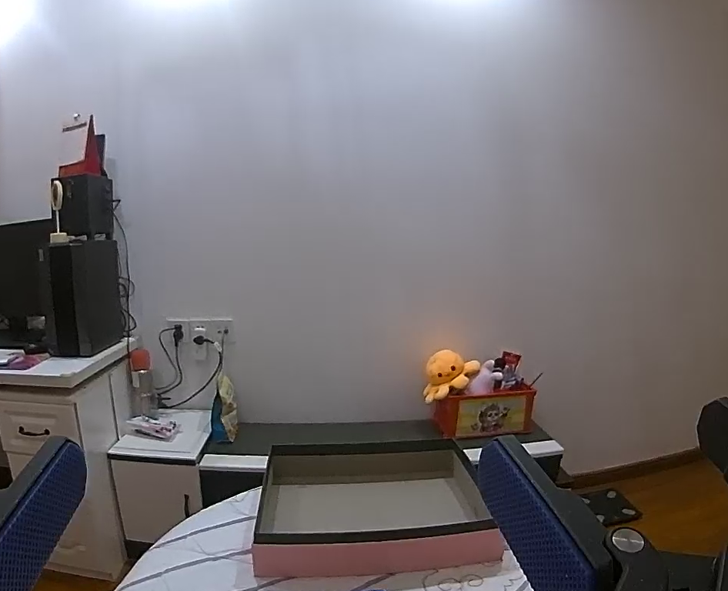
**Question:** Does the spot at pixel 526,482 or the spot at pixel 343,393 sit farther from the camera?
**Answer:** The spot at pixel 343,393.

**Question:** Is the spot at pixel 202,12 less than 0.8 m from the camera? Write 1 for yes and 0 for no.
**Answer:** 0

**Question:** how far away is the spot at pixel 498,45 from the camera in this shot
**Answer:** 1.60 m.

**Question:** please estimate depth for the spot at pixel 569,313
**Answer:** 1.71 m.

**Question:** How far would I have to move to get from the spot at pixel 43,94 to the spot at pixel 325,22 in a straight line?
**Answer:** 1.14 m.

**Question:** is the spot at pixel 325,22 further away than 0.7 m from cam
Write 1 for yes and 0 for no.
**Answer:** 1

